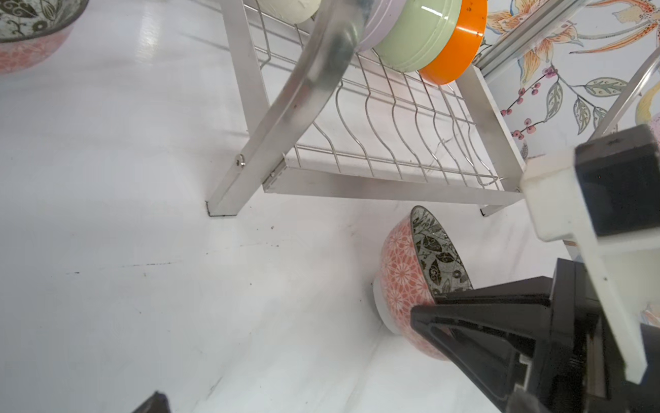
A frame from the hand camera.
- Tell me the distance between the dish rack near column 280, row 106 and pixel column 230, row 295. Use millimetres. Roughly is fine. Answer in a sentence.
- The 3D distance between the dish rack near column 280, row 106 and pixel column 230, row 295 comes to 119 mm.
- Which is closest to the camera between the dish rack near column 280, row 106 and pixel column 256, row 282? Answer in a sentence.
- Of the dish rack near column 280, row 106 and pixel column 256, row 282, nearest the camera position is the dish rack near column 280, row 106.
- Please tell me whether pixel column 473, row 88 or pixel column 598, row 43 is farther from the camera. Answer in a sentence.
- Given pixel column 473, row 88 and pixel column 598, row 43, the farther one from the lens is pixel column 598, row 43.
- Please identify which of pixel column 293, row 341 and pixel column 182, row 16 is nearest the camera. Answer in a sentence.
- Pixel column 293, row 341 and pixel column 182, row 16 differ in depth, and the closer of them is pixel column 293, row 341.
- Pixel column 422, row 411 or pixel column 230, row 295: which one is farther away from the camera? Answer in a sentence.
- Between pixel column 230, row 295 and pixel column 422, row 411, the one that lies farther from the camera is pixel column 422, row 411.
